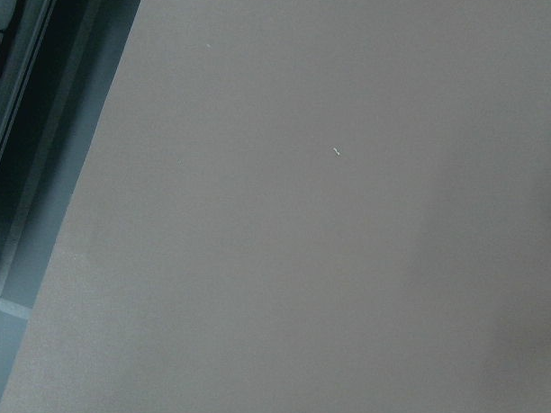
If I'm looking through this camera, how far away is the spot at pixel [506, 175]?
The spot at pixel [506, 175] appears at a camera distance of 34.9 cm.
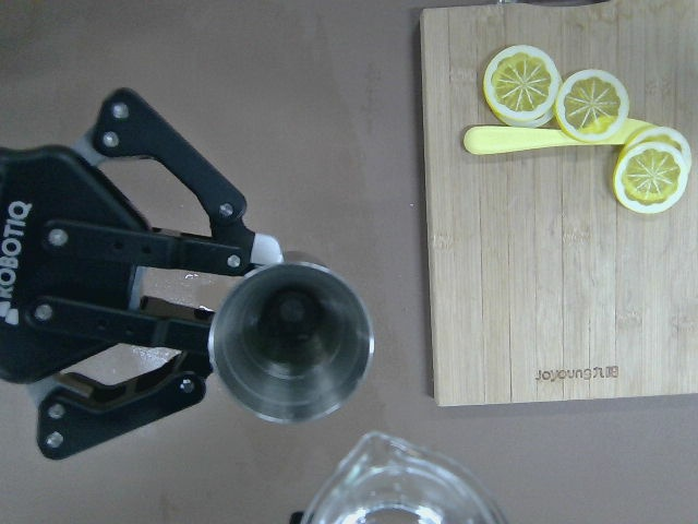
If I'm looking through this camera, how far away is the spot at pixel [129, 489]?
The spot at pixel [129, 489] appears at a camera distance of 46.3 cm.
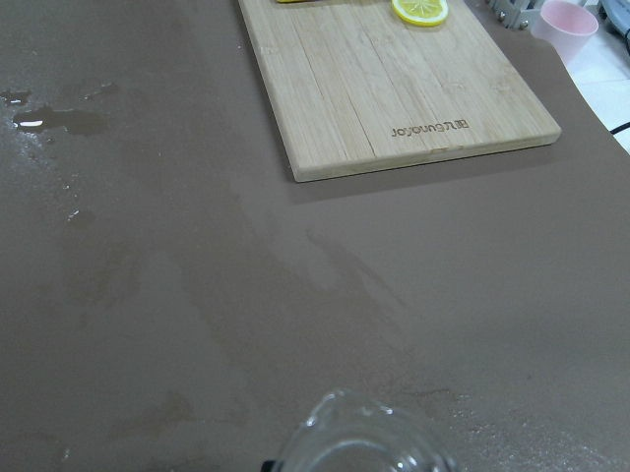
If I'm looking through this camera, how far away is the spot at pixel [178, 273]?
The spot at pixel [178, 273] appears at a camera distance of 30.2 cm.
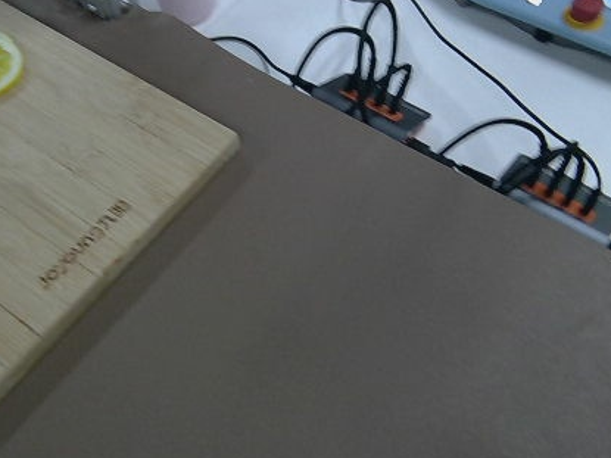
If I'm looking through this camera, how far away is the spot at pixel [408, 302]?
The spot at pixel [408, 302] appears at a camera distance of 40.4 cm.
